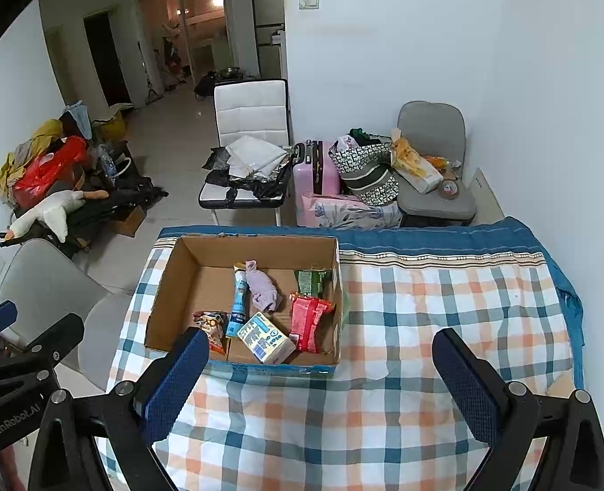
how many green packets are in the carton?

There is one green packet in the carton.

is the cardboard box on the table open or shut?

The cardboard box is open.

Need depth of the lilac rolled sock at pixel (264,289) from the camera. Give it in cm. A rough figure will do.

53 cm.

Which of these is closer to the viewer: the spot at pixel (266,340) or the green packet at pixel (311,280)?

The spot at pixel (266,340).

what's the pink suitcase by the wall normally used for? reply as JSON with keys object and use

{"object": "pink suitcase", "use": "carrying clothes and belongings when travelling"}

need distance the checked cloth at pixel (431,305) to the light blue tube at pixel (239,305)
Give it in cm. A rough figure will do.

40 cm.

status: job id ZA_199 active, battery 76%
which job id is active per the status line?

The active job id is ZA_199.

